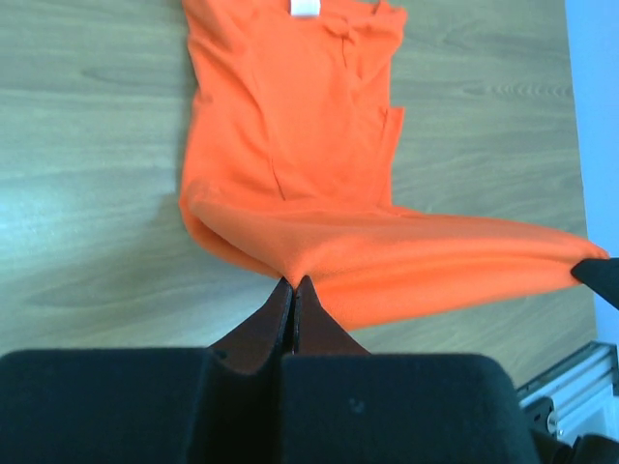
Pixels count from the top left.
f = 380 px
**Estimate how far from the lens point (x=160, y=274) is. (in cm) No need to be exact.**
28 centimetres

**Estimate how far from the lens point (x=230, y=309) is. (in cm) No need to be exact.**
31 centimetres

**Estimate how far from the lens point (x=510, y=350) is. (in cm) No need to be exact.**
51 centimetres

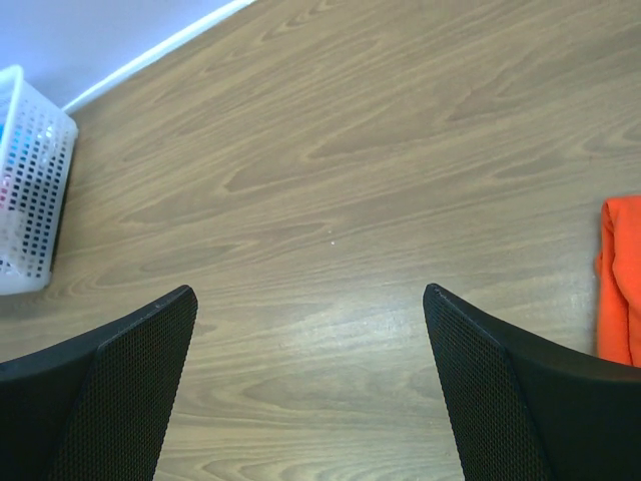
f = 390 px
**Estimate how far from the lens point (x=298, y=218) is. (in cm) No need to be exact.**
37 centimetres

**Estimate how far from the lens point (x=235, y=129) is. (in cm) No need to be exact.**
44 centimetres

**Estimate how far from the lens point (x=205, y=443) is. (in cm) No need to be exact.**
37 centimetres

